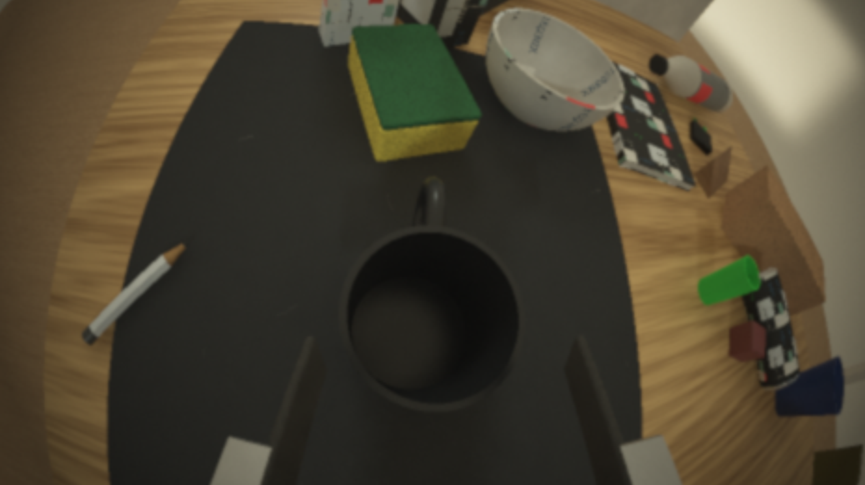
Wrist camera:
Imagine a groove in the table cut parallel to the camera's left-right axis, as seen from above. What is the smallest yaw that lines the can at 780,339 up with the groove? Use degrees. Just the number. 81
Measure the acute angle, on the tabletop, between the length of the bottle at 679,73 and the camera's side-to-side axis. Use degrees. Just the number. 5
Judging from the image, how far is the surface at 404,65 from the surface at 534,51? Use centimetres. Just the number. 15.8
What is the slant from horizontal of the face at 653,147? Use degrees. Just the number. 0
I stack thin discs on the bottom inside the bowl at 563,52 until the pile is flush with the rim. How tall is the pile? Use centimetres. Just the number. 6.0
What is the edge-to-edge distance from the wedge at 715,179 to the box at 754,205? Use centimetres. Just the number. 1.1
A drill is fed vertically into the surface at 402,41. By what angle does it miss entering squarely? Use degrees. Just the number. 0
